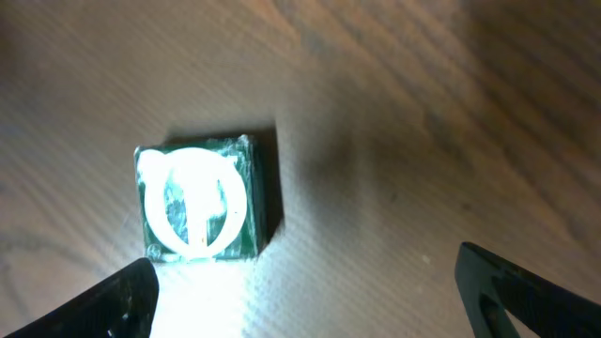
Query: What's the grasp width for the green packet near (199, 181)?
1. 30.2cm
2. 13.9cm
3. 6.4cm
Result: 3.
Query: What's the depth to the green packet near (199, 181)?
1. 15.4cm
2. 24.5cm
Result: 1.
